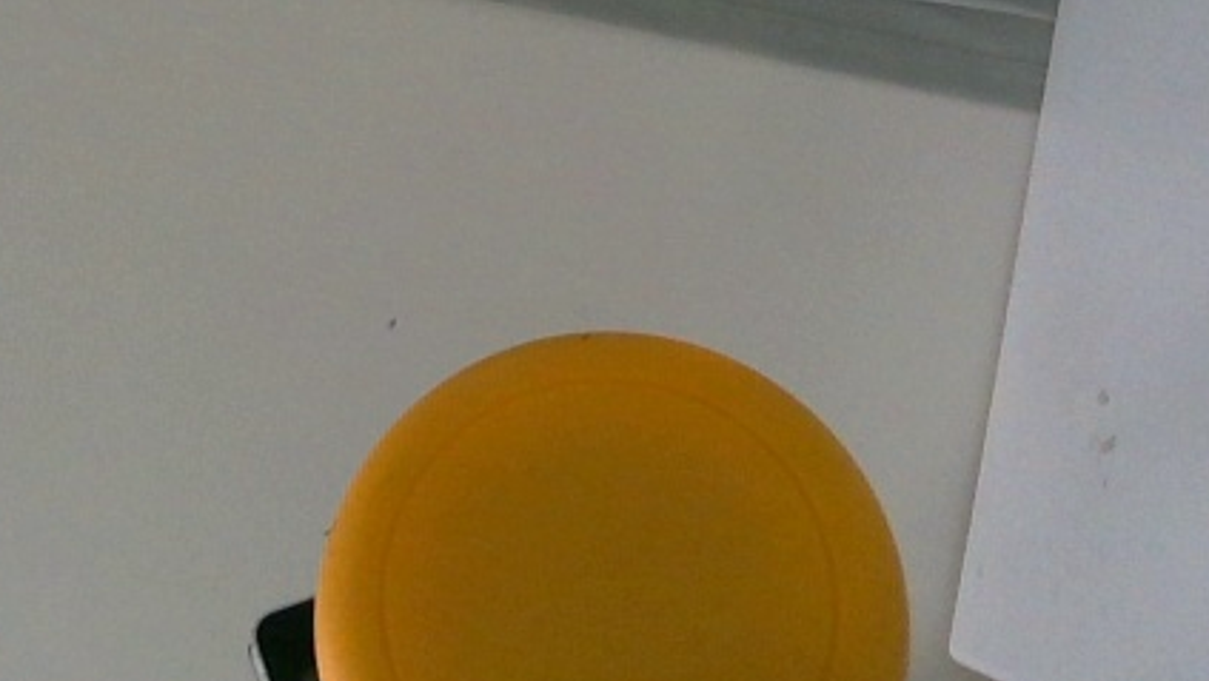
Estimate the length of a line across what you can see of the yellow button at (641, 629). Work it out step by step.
Actual size ≈ 3.5 cm
Edge pixels: (317, 629), (905, 629)
Size in pixels = 905 - 317 = 588 px
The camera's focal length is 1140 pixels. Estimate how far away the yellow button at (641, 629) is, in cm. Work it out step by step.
Distance = focal length · actual size / size in pixels = 1140 · 3.5 / 588 = 6.8 cm
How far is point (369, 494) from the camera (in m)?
0.070
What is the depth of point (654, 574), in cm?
6.6
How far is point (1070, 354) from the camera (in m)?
0.646
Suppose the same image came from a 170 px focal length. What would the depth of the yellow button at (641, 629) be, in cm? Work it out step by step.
Distance = focal length · actual size / size in pixels = 170 · 3.5 / 588 = 1.0 cm
